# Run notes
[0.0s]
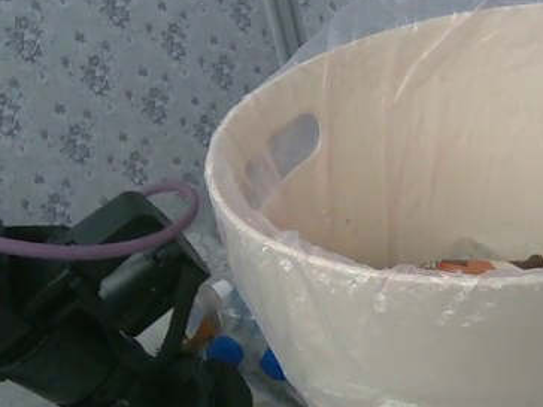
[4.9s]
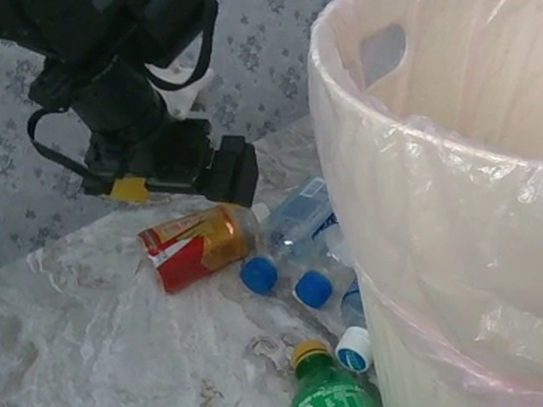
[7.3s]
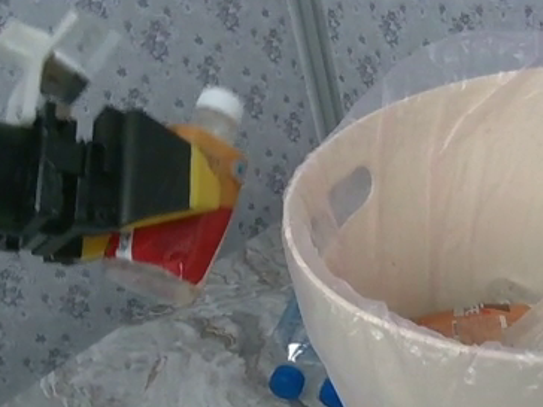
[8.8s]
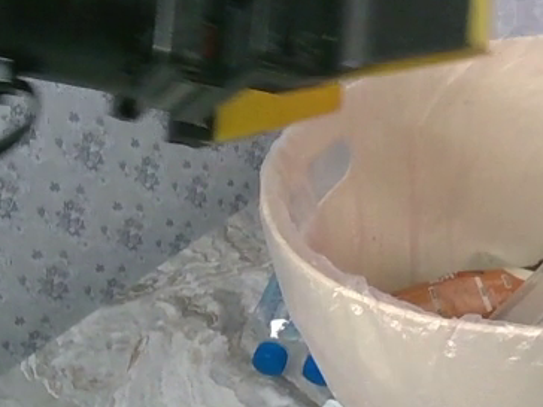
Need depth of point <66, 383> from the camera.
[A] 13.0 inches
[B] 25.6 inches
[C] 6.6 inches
[B] 25.6 inches
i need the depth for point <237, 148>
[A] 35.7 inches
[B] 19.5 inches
[A] 35.7 inches
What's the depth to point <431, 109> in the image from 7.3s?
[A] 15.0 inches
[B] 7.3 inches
[A] 15.0 inches
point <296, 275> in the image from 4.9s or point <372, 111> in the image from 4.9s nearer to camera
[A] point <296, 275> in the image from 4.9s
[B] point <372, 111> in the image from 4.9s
[B] point <372, 111> in the image from 4.9s
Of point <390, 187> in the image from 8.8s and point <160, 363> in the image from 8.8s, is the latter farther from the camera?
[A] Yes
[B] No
[A] Yes
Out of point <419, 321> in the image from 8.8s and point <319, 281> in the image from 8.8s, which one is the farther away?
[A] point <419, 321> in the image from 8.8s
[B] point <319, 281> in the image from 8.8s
[B] point <319, 281> in the image from 8.8s
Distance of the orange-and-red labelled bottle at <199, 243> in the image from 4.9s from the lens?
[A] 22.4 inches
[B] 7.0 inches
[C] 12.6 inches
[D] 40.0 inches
[A] 22.4 inches
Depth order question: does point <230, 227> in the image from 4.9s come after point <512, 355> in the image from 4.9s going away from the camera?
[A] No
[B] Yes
[B] Yes
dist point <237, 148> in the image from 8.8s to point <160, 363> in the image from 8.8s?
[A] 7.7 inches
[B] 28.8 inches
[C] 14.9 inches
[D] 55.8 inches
[C] 14.9 inches
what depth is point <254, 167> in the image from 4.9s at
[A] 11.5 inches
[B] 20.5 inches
[B] 20.5 inches
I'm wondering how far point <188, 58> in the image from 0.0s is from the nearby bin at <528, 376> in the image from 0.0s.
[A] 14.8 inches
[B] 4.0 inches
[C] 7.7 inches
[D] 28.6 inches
[D] 28.6 inches
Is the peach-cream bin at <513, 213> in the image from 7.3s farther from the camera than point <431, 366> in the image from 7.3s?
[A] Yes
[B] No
[A] Yes
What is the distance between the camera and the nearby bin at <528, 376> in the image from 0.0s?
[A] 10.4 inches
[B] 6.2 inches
[B] 6.2 inches
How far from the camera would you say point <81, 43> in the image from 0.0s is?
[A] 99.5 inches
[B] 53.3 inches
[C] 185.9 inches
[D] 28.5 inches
[D] 28.5 inches
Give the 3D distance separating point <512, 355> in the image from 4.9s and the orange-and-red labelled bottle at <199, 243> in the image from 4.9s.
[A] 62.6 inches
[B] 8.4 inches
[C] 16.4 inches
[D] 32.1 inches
[C] 16.4 inches
